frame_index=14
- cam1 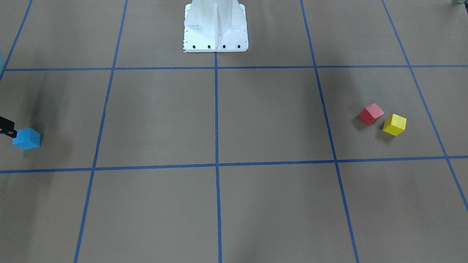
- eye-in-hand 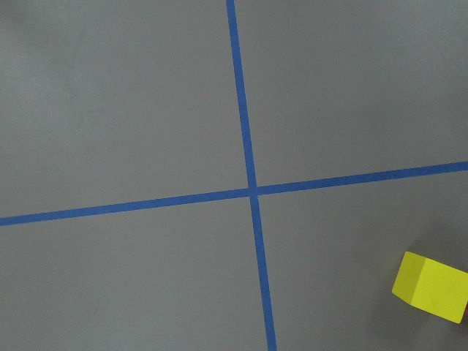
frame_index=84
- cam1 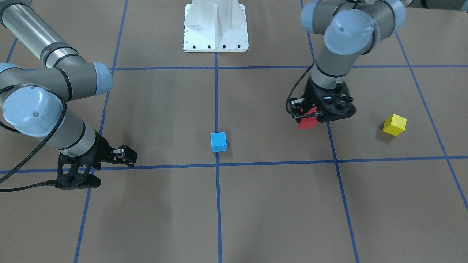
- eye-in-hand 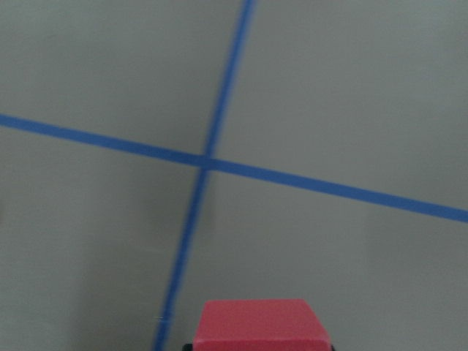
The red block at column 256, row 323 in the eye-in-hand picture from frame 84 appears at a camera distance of 137mm.
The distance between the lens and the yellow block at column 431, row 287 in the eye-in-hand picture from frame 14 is 328mm.
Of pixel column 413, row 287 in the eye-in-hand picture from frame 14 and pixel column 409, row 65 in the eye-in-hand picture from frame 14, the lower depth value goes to pixel column 413, row 287 in the eye-in-hand picture from frame 14.
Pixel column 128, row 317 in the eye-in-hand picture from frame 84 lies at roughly 286mm from the camera.
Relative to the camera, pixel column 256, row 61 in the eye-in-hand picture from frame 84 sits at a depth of 295mm.
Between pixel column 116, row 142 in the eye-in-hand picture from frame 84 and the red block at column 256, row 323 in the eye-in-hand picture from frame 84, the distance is 213mm.
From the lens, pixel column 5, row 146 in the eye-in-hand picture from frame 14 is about 433mm away.
